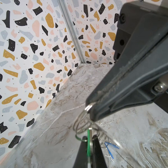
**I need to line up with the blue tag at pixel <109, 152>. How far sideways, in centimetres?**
right 7.9

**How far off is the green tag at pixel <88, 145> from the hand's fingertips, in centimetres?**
1.7

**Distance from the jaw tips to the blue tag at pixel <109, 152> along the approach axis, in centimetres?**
13.8

